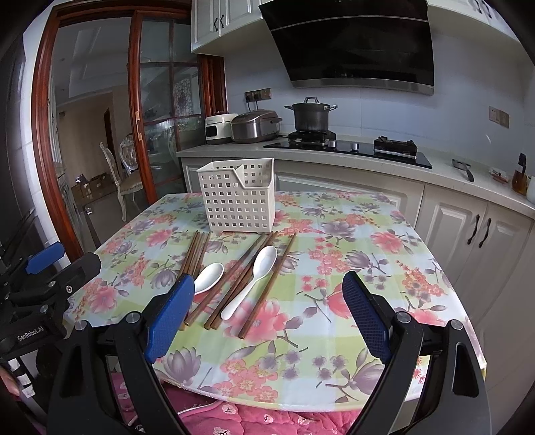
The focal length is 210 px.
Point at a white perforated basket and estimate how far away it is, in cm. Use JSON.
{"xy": [238, 189], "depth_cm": 40.2}
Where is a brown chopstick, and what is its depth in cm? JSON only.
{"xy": [262, 298], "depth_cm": 28.6}
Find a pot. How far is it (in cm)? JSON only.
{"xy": [311, 116], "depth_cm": 95.2}
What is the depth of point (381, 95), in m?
0.948
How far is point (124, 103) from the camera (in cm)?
335.1
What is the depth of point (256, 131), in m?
1.212
